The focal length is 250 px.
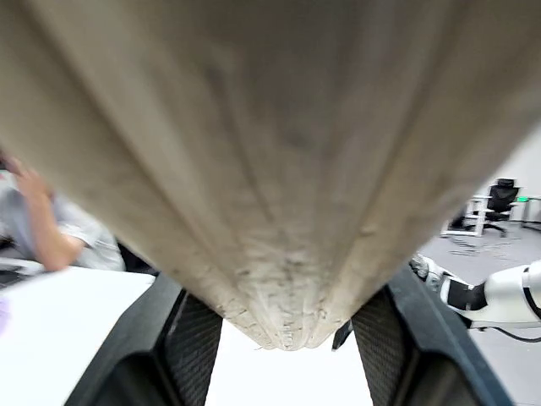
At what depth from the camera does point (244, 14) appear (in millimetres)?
27

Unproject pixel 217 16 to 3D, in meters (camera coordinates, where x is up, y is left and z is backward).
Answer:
(0.022, 0.006, -0.027)

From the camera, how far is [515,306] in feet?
0.976

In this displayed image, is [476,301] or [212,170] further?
[476,301]

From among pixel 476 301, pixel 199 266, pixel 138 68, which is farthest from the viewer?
pixel 476 301

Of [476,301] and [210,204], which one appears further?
[476,301]

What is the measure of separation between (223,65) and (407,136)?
0.026 meters

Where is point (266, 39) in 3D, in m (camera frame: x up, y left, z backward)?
(0.020, 0.001, -0.028)

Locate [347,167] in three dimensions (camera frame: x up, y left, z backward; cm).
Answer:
(0.8, -1.0, -3.8)

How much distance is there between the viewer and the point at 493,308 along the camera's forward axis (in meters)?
0.316

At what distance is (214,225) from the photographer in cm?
4.8

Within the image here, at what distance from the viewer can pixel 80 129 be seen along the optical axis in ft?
0.116

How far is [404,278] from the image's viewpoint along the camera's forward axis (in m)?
0.066

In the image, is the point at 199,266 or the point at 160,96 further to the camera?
the point at 199,266

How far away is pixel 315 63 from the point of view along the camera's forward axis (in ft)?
0.098

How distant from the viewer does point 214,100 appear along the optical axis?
33mm

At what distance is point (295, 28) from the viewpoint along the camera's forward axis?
28 mm

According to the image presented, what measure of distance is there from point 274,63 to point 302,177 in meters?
0.016

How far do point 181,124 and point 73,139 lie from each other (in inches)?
0.62

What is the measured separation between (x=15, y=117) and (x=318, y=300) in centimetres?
6.7

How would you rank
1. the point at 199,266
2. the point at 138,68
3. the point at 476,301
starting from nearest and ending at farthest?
the point at 138,68, the point at 199,266, the point at 476,301

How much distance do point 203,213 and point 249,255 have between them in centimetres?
1.4
